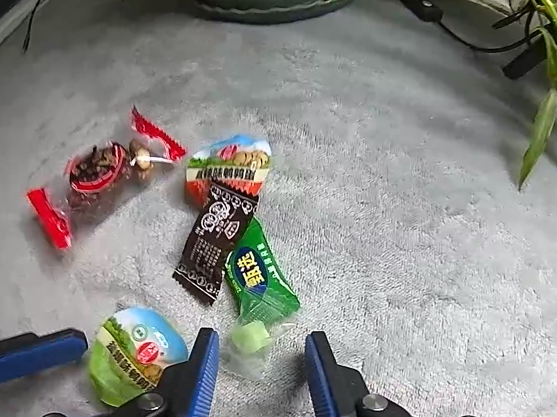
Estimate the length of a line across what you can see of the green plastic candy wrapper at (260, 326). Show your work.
Actual span ≈ 6.2 cm
Endpoints: (258, 379), (265, 238)
Span in pixels = sqrt((265 - 258)^2 + (379 - 238)^2) = 141 px
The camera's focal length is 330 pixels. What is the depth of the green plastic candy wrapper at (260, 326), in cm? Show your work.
Depth = focal length * actual span / span in pixels = 330 * 6.2 / 141 = 14.5 cm
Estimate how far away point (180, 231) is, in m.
0.163
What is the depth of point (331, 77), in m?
0.180
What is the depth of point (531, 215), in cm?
13.3
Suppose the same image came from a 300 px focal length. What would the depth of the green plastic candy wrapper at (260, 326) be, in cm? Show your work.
Depth = focal length * actual span / span in pixels = 300 * 6.2 / 141 = 13.2 cm
